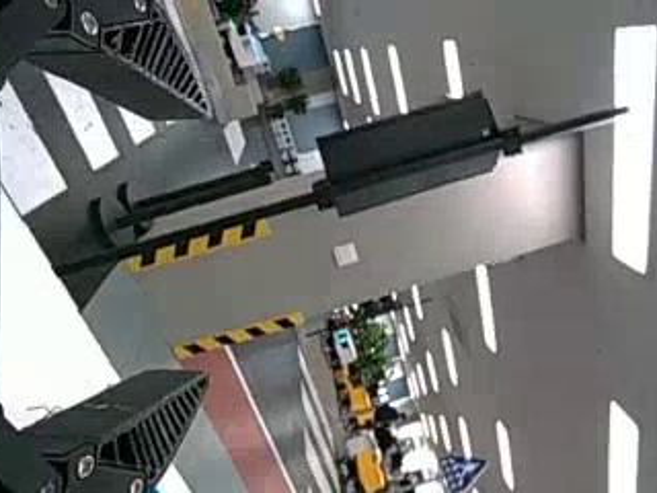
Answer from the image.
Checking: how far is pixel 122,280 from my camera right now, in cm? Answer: 243.8 cm
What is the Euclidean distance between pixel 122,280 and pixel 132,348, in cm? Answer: 36.2 cm
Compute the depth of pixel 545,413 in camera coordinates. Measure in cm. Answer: 418.1 cm
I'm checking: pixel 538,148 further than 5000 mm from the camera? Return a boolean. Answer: False
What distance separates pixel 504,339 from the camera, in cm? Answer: 486.3 cm
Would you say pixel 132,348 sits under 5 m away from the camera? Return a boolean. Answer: True
